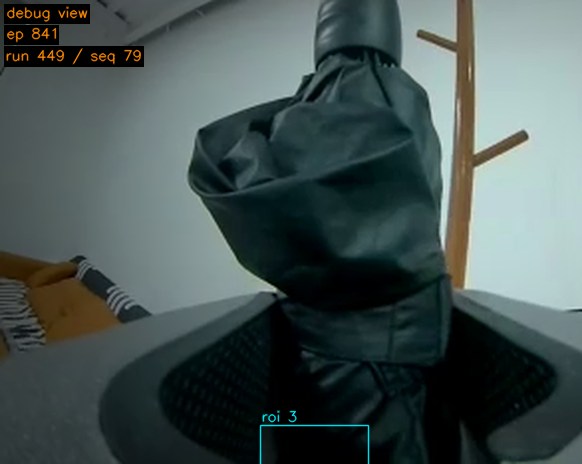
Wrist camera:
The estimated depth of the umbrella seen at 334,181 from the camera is 9 centimetres.
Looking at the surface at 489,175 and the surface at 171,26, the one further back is the surface at 171,26.
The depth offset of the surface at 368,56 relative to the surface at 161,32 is -248 centimetres.
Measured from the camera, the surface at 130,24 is 279 centimetres away.
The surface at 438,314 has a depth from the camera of 10 centimetres.
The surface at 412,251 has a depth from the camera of 10 centimetres.
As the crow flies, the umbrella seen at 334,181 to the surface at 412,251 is 4 centimetres.
